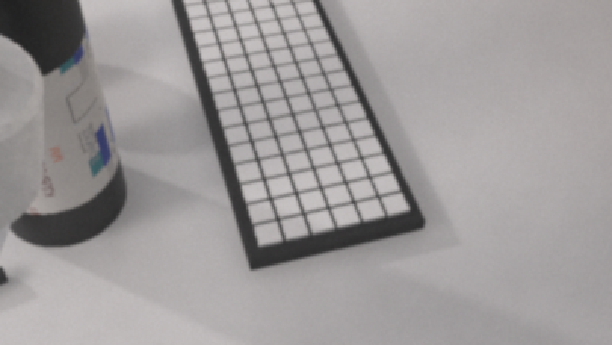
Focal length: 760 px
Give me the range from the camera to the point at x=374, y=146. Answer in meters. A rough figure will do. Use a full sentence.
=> The image puts the point at x=374, y=146 at a depth of 0.58 metres.
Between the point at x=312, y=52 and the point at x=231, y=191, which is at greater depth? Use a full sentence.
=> Checking the point at x=312, y=52 against the point at x=231, y=191, the farther from the camera turns out to be the point at x=312, y=52.
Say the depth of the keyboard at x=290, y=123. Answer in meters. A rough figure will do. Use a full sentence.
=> The depth of the keyboard at x=290, y=123 is 0.59 metres.
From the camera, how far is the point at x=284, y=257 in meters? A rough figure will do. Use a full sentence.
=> Relative to the camera, the point at x=284, y=257 sits at a depth of 0.53 metres.
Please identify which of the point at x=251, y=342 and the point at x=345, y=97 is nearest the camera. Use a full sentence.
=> Of the point at x=251, y=342 and the point at x=345, y=97, nearest the camera position is the point at x=251, y=342.
